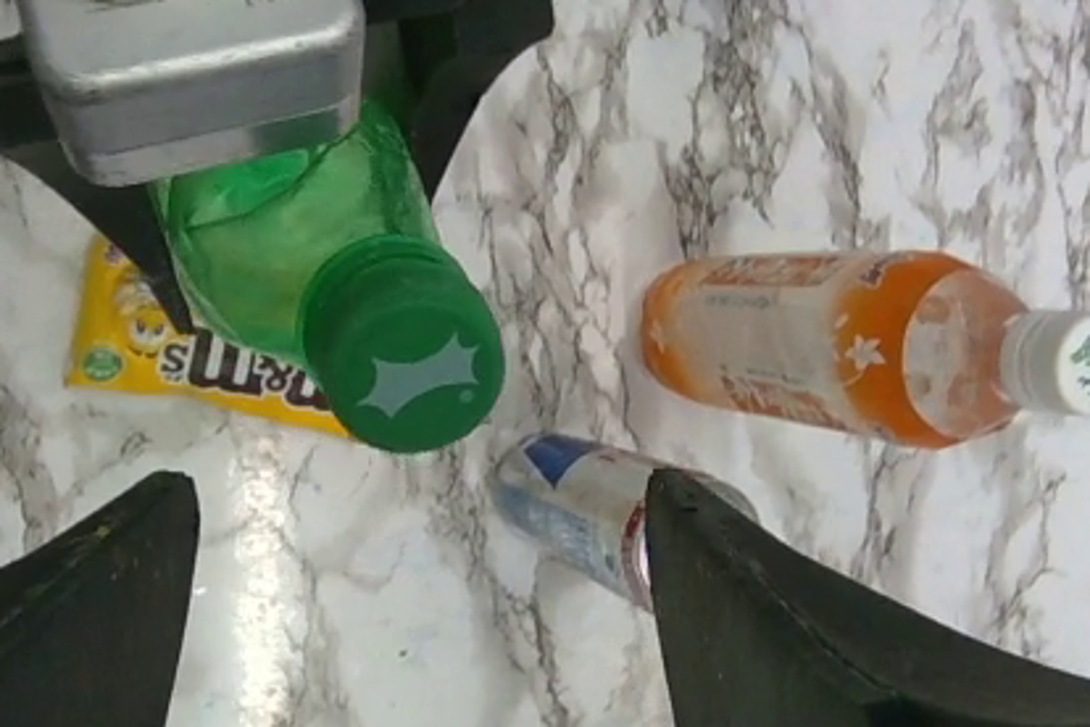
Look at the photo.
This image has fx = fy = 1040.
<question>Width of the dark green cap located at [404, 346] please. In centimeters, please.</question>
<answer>Looks like 2.8 cm.</answer>
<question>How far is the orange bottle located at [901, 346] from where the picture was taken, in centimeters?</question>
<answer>Approximately 32.3 cm.</answer>
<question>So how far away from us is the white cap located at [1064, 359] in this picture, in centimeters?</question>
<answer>Its depth is about 28.3 cm.</answer>
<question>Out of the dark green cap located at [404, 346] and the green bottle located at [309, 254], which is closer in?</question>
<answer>Looks like the dark green cap.</answer>
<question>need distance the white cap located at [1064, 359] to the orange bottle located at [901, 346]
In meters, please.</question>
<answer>Approximately 0.050 m.</answer>
